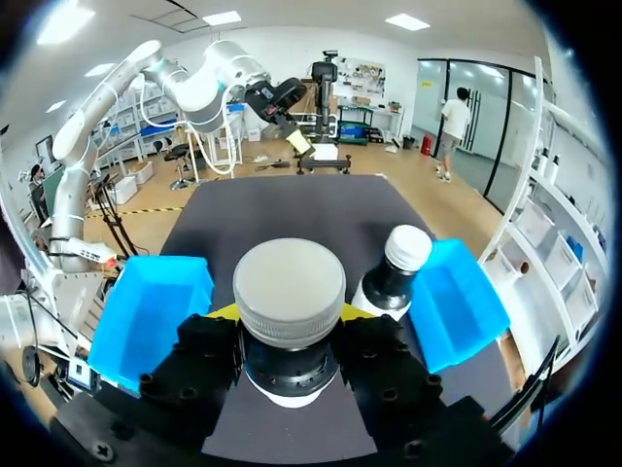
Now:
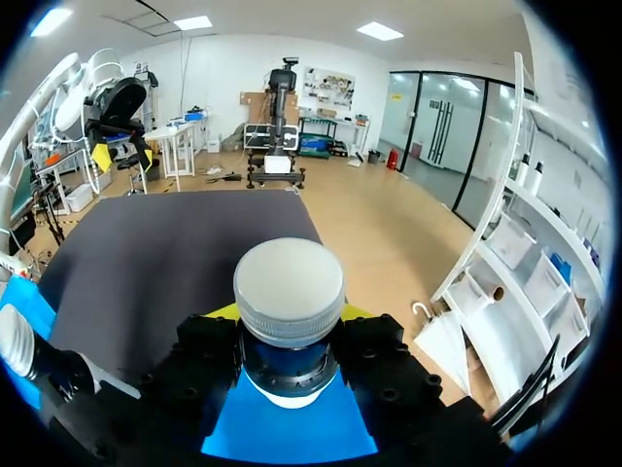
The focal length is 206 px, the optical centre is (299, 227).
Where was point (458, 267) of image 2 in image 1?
[491, 245]
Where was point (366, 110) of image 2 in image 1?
[398, 97]
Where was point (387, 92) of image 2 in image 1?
[416, 80]
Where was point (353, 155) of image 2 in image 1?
[389, 141]
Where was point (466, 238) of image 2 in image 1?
[496, 222]
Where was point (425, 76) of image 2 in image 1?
[452, 63]
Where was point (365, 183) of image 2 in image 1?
[402, 168]
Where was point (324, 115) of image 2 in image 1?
[358, 103]
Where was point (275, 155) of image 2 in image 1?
[322, 143]
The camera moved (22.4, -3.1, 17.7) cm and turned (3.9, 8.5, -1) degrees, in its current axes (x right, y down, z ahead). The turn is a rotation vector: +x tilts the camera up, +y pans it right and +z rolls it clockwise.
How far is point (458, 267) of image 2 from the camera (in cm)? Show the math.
Same point in image 1: (491, 245)
Lens distortion: too large to triangulate
Depth by eye: about 100.6 cm
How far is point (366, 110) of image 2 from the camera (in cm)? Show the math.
Same point in image 1: (398, 97)
Lens distortion: too large to triangulate
Depth by eye: about 393.9 cm
